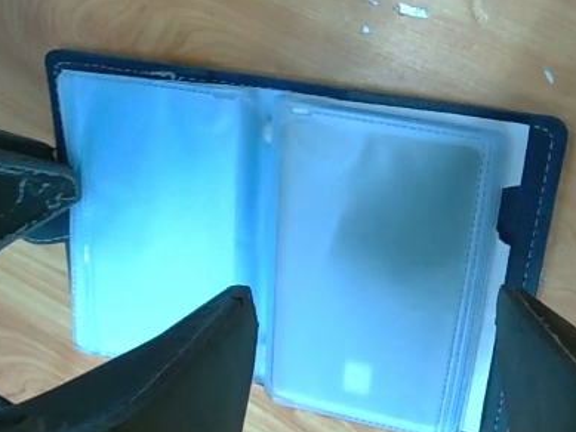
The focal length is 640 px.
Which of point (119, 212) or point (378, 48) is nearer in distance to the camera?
point (378, 48)

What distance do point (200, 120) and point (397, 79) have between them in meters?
0.058

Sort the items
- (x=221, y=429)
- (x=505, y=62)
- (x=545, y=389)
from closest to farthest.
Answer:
(x=545, y=389)
(x=221, y=429)
(x=505, y=62)

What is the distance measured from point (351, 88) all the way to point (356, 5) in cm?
2.2

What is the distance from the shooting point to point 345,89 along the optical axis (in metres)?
0.175

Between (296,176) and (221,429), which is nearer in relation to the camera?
(221,429)

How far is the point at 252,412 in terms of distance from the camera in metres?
0.230

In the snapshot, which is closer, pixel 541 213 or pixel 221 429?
pixel 221 429

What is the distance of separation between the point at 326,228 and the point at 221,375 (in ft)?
0.222

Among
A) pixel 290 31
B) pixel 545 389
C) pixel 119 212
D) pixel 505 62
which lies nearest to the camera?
pixel 545 389

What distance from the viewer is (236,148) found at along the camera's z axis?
0.609 ft

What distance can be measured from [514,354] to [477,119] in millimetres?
65

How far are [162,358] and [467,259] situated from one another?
0.307 ft

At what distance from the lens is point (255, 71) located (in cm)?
18.5

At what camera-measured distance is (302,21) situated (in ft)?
0.572

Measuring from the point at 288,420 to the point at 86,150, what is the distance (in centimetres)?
11.2

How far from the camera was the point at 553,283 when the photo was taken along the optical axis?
0.547 ft

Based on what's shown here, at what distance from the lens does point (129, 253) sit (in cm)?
21.2

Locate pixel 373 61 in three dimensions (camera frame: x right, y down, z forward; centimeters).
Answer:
(2.3, -4.1, 16.9)

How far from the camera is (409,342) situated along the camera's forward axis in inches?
7.09

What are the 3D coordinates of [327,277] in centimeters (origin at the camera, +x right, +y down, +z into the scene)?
(1.2, 1.8, 18.4)

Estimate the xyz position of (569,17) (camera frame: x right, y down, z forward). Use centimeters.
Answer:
(6.7, -4.8, 14.5)

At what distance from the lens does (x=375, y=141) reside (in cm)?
16.6
